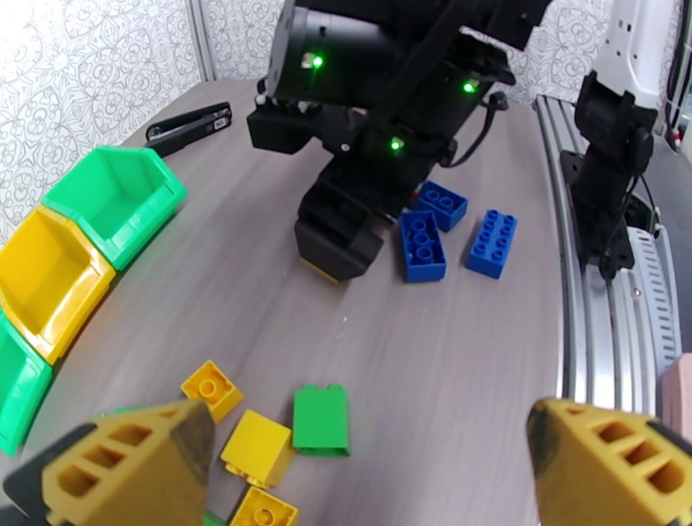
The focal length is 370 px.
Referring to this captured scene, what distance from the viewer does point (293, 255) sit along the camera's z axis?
32.5 centimetres

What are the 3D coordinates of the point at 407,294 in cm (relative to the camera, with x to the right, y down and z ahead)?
(3.6, 3.5, 29.1)

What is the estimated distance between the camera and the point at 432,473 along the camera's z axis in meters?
0.195

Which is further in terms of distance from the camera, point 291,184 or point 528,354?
point 291,184

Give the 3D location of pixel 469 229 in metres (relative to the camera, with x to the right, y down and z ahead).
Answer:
(0.102, -0.020, 0.338)

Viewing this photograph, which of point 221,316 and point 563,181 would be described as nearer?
point 221,316

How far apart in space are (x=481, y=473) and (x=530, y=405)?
0.062 m

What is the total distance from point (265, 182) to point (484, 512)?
38.8 centimetres

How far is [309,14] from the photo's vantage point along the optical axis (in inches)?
5.35

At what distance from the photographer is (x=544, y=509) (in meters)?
0.070

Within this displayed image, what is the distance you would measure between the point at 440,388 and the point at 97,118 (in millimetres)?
688

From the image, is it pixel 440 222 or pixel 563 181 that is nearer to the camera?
pixel 440 222

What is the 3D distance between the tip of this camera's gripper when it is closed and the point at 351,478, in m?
0.143

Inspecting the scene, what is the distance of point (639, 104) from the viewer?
0.223 meters

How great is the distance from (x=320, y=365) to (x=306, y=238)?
9.2cm

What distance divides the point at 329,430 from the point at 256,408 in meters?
0.069

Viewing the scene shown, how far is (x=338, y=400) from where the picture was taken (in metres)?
0.203

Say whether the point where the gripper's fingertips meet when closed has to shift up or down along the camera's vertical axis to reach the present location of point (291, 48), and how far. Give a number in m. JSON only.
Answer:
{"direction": "up", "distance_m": 0.137}

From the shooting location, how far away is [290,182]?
1.306 feet

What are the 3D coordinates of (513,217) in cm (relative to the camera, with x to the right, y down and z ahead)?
(13.9, -3.1, 31.4)

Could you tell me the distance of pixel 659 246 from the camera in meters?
0.311

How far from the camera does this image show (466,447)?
205mm

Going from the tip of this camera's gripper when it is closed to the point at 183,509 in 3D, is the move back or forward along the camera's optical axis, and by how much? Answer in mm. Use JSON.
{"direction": "back", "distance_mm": 24}

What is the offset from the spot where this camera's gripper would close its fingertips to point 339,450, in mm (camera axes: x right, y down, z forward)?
(-17, 75, 108)

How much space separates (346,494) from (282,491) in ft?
0.137

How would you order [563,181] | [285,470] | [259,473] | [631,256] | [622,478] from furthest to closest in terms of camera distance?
[563,181] → [631,256] → [285,470] → [259,473] → [622,478]

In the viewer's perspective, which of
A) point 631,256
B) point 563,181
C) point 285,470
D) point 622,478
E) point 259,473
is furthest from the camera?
point 563,181
